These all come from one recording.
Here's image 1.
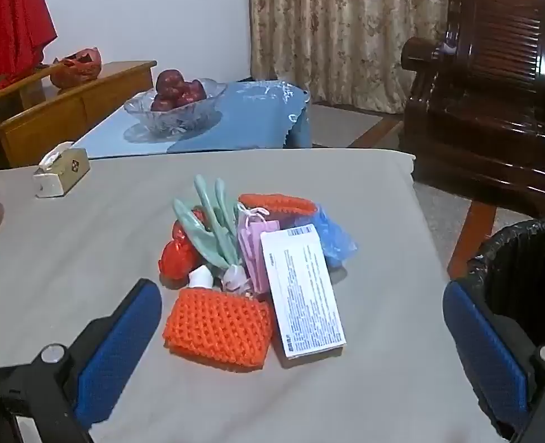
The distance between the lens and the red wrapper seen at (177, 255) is 38.8 cm.
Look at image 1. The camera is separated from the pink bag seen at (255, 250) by 34.9 cm.
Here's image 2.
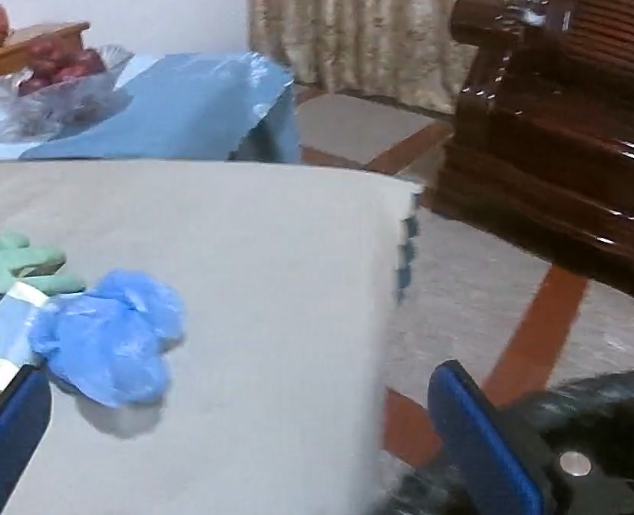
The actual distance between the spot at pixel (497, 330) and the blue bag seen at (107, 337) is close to 91.6 cm.
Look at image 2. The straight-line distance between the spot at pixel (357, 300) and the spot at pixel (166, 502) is 19.3 cm.
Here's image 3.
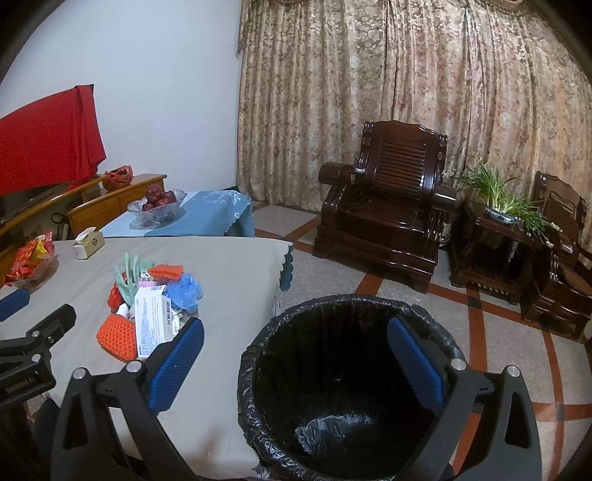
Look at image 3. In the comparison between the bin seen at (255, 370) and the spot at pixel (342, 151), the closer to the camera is the bin seen at (255, 370).
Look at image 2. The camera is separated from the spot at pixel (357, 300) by 34.4 cm.
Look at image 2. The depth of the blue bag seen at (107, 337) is 24.4 cm.
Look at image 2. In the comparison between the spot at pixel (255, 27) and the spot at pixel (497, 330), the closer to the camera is the spot at pixel (497, 330).
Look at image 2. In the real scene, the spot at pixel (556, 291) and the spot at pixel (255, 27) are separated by 210.8 cm, point to point.
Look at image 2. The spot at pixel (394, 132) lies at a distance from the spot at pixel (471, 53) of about 52.3 cm.
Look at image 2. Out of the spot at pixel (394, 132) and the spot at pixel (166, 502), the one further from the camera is the spot at pixel (394, 132).
